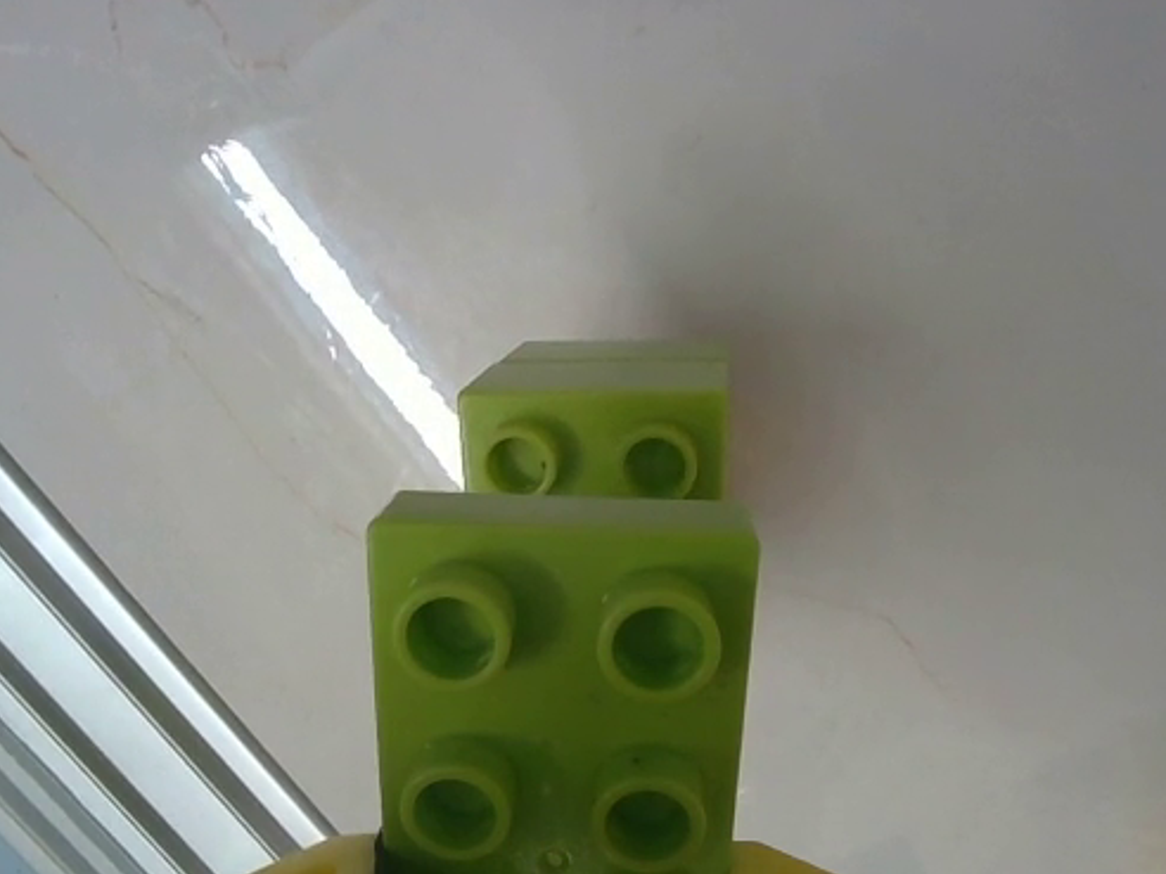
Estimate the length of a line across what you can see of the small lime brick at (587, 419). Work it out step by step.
Physical span ≈ 3.1 cm
Endpoints: (462, 417), (725, 423)
Span in the image = √((725 - 462)² + (423 - 417)²) = 263 px
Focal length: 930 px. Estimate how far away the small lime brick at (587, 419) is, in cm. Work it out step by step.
Depth = focal length · physical span / span in the image = 930 · 3.1 / 263 = 11.0 cm
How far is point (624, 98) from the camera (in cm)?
16.5
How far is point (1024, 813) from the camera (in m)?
0.20
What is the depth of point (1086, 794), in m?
0.20
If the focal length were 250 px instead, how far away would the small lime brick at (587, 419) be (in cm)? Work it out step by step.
Depth = focal length · physical span / span in the image = 250 · 3.1 / 263 = 2.9 cm
